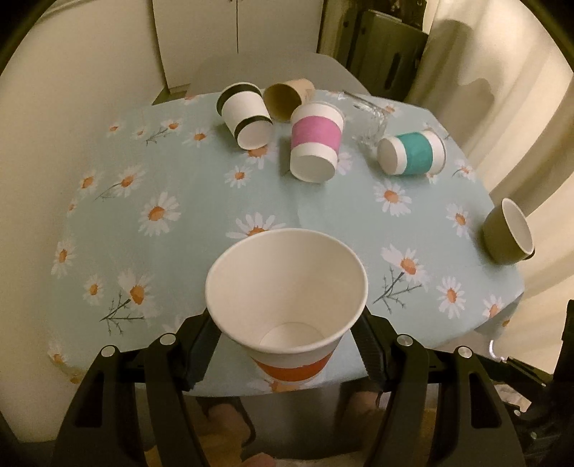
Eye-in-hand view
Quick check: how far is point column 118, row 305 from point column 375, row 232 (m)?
Looks like 0.307 meters.
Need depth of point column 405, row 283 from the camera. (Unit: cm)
22.0 centimeters from the camera.
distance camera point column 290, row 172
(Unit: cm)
I'd estimate 27.6 centimeters.
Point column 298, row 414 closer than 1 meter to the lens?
Yes
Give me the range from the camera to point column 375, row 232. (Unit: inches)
It's roughly 9.7 inches from the lens.
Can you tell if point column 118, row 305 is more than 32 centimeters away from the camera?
No
